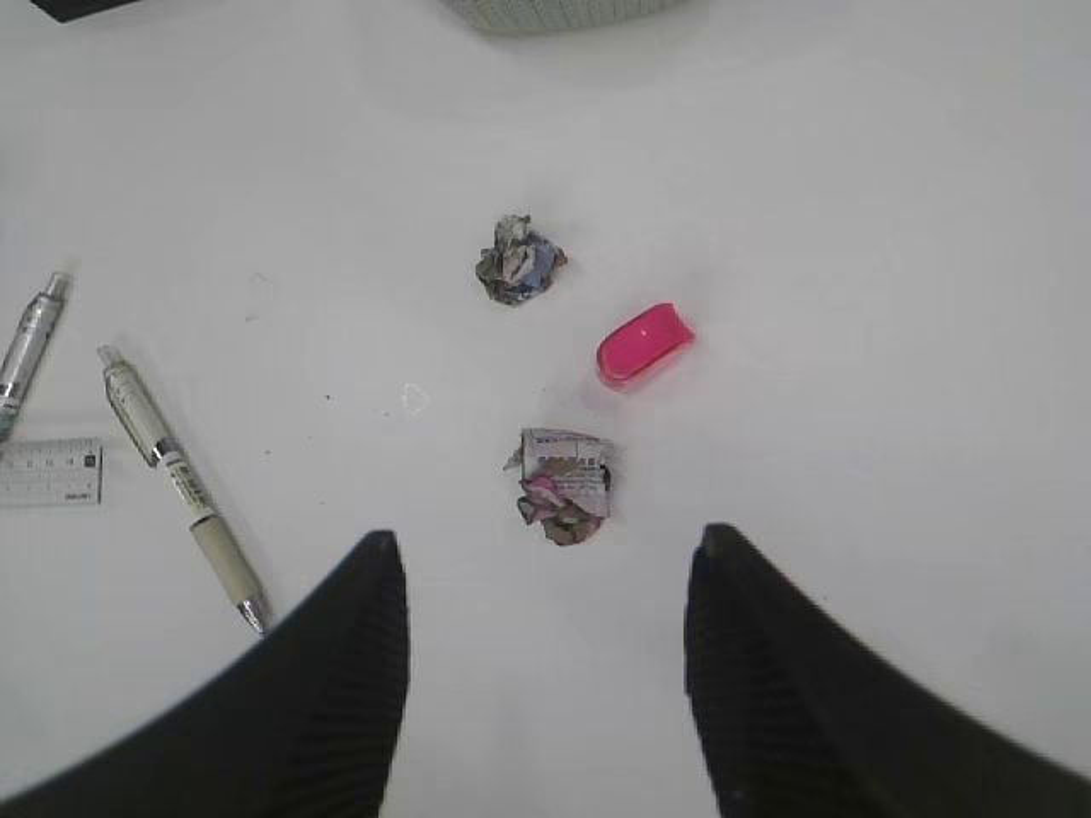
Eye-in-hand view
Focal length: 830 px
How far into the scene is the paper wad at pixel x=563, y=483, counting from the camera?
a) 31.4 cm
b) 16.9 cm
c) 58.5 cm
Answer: a)
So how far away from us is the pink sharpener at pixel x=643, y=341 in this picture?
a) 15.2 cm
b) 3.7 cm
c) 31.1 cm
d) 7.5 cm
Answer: c)
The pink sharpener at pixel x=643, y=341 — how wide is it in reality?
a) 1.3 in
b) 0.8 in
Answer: b)
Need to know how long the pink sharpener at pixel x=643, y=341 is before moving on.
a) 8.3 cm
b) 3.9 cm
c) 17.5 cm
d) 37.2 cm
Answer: b)
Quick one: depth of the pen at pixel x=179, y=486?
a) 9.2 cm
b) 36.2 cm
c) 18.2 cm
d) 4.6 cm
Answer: b)
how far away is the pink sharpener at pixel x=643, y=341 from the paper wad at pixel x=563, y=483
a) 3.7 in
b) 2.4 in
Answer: b)
